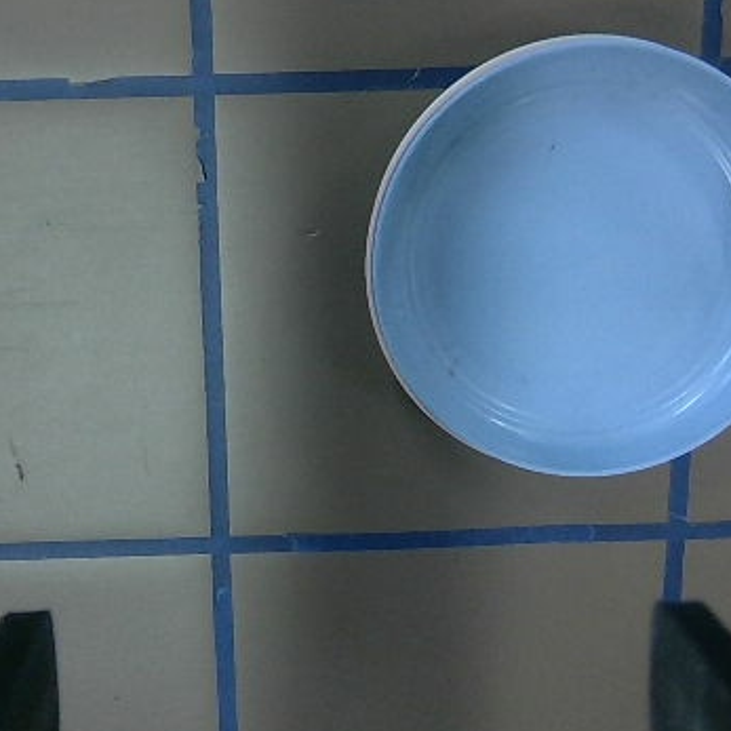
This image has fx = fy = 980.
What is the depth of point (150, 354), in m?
0.499
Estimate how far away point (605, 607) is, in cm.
53.2
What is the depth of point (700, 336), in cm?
48.4
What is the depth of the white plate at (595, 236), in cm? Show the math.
Actual size ≈ 20.8 cm
Edge pixels: (524, 466), (655, 44)
Size in the image = sqrt((655 - 524)^2 + (466 - 44)^2) = 442 px
Distance = focal length * actual size / size in the image = 980 * 20.8 / 442 = 46.1 cm
